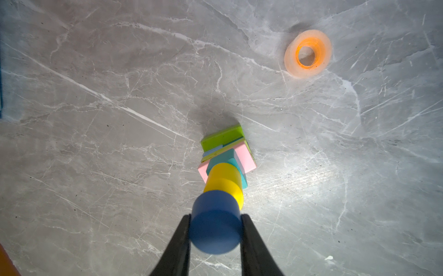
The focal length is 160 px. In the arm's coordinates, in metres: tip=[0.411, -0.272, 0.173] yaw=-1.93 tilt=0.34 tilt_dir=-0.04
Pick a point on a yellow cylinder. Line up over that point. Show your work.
Yellow cylinder: at (225, 181)
Where the gripper would land: (214, 224)
Gap right in the image: about 0.006 m
Gap up in the image: about 0.018 m
Image right, in the arm's axes = (cos(yaw), sin(yaw)) = (cos(-1.93), sin(-1.93)) = (-0.352, -0.936)
Image up, in the arm's axes = (-sin(yaw), cos(yaw)) = (0.936, -0.352)
Move = gap right * image right + gap up * image up = 0.006 * (-0.352, -0.936) + 0.018 * (0.936, -0.352) = (0.015, -0.012) m
New position = tip + move = (0.411, -0.272) + (0.015, -0.012) = (0.426, -0.284) m
Length of the move = sqrt(0.015^2 + (-0.012)^2) = 0.019 m
Lined up before moving (within 0.02 m)? 0.019 < 0.02, so yes
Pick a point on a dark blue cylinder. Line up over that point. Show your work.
Dark blue cylinder: at (216, 225)
Where the gripper would land: (214, 224)
Gap right in the image: about 0.002 m
Gap up in the image: about 0.008 m
Image right, in the arm's axes = (cos(yaw), sin(yaw)) = (cos(-1.93), sin(-1.93)) = (-0.352, -0.936)
Image up, in the arm's axes = (-sin(yaw), cos(yaw)) = (0.936, -0.352)
Move = gap right * image right + gap up * image up = 0.002 * (-0.352, -0.936) + 0.008 * (0.936, -0.352) = (0.007, -0.005) m
New position = tip + move = (0.411, -0.272) + (0.007, -0.005) = (0.418, -0.277) m
Length of the move = sqrt(0.007^2 + (-0.005)^2) = 0.009 m
Lined up before moving (within 0.02 m)? 0.009 < 0.02, so yes
